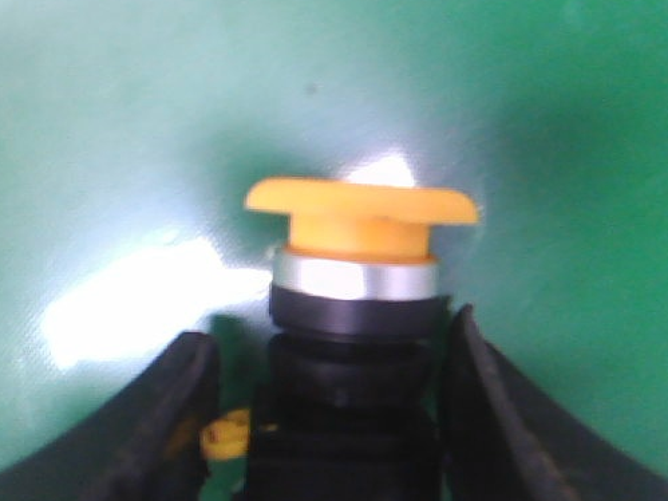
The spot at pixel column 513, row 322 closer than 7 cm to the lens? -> No
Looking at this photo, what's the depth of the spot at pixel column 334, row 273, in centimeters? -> 10.8 cm
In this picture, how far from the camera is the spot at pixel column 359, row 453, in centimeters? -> 10.6 cm
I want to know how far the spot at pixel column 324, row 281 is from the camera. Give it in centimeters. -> 10.9 cm
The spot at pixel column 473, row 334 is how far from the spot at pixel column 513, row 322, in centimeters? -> 2.7 cm
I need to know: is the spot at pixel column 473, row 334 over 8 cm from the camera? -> Yes
